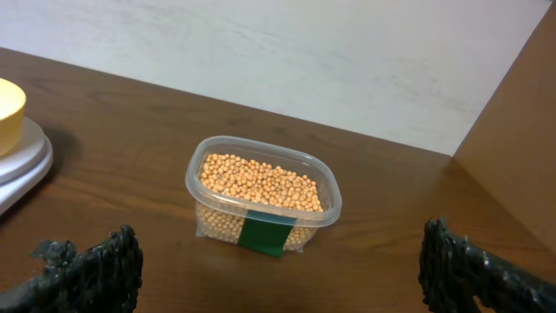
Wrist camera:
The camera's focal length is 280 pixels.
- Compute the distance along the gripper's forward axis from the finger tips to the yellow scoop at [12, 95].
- 0.202 m.
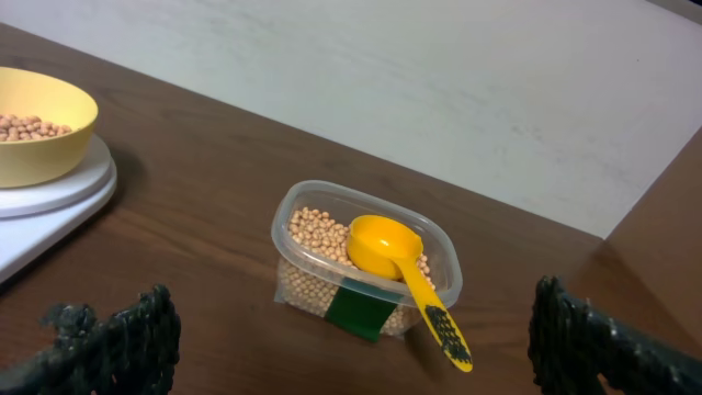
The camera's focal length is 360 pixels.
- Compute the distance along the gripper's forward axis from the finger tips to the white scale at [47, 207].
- 0.159 m.
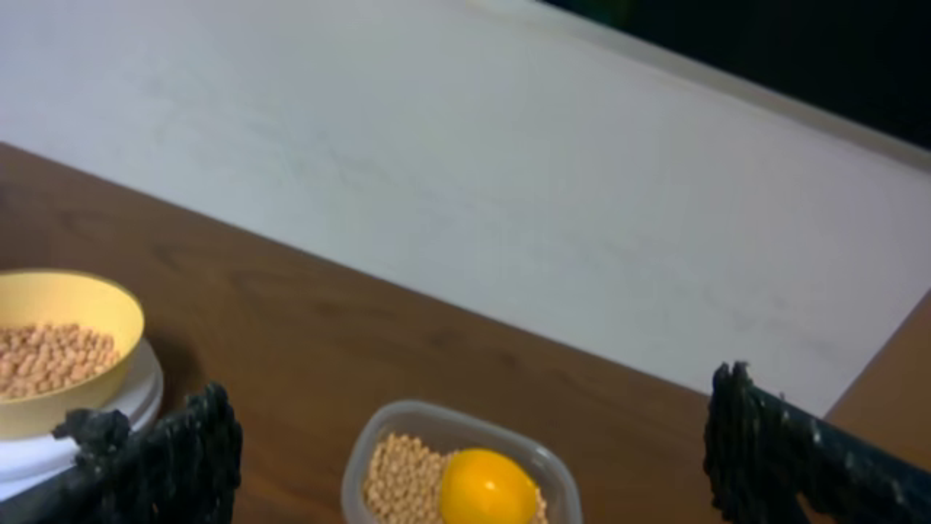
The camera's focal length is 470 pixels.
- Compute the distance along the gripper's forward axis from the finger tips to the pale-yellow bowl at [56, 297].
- 0.218 m.
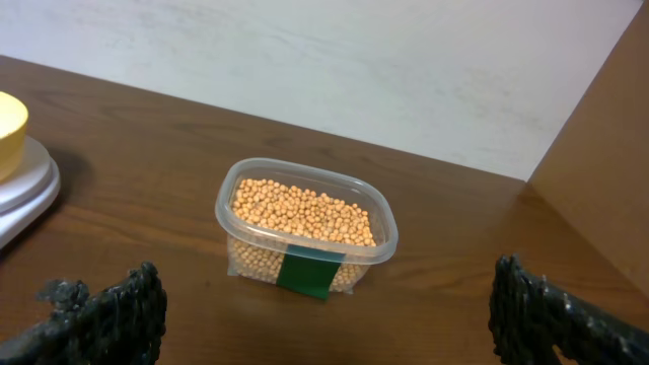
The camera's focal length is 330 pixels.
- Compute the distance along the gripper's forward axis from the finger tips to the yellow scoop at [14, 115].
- 0.198 m.
